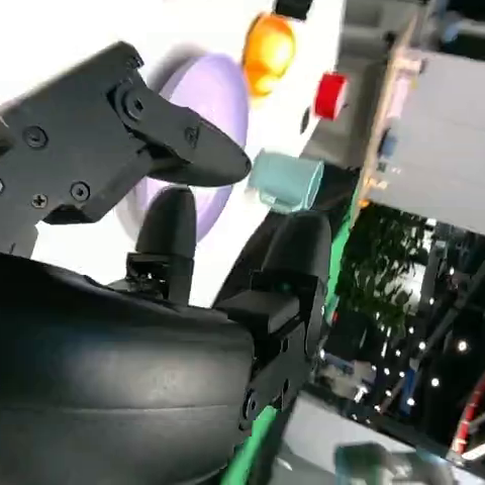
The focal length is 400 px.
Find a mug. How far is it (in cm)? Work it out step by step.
Position in the image: (287, 181)
Opposite edges: (279, 211), (289, 156)
Size in the image = √((289 − 279)² + (211 − 156)²) = 56 px
Physical size ≈ 8.6 cm
Distance = focal length × physical size / size in the image = 400 × 8.6 / 56 = 61.4 cm
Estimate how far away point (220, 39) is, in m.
0.390
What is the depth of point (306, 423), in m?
1.586
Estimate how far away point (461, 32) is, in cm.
204.5
